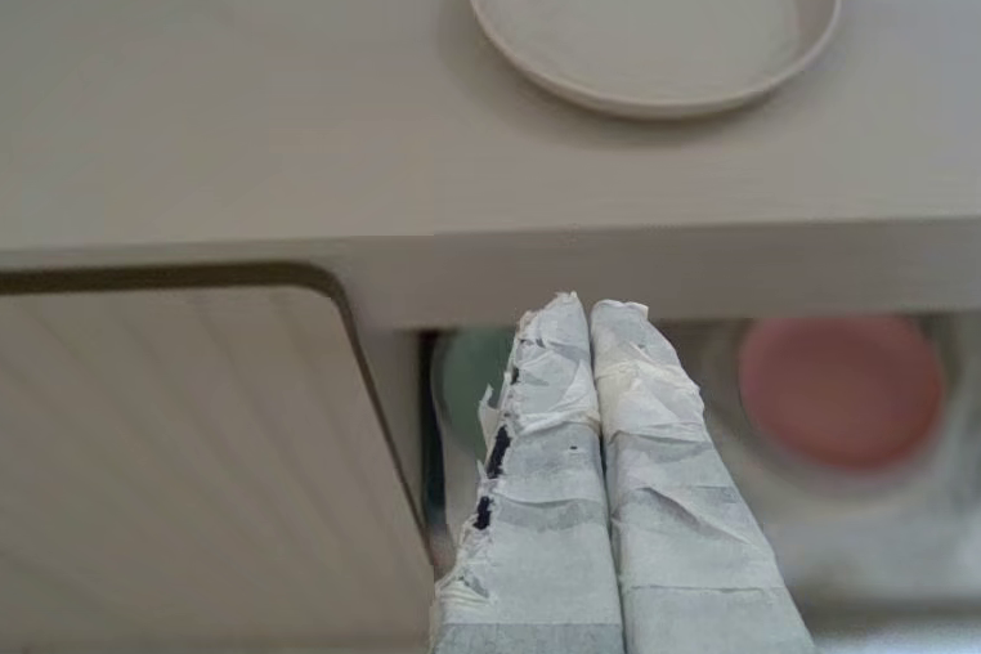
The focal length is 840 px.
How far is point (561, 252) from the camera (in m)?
0.411
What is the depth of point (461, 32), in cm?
46.6
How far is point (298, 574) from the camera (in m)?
0.838
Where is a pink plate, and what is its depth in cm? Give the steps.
Position in the image: (840, 373)
Opposite edges: (740, 393), (943, 393)
Apparent size = 943 - 740 = 203 px
Actual size ~ 19.2 cm
Distance from the camera = focal length * actual size / apparent size = 840 * 19.2 / 203 = 79.4 cm
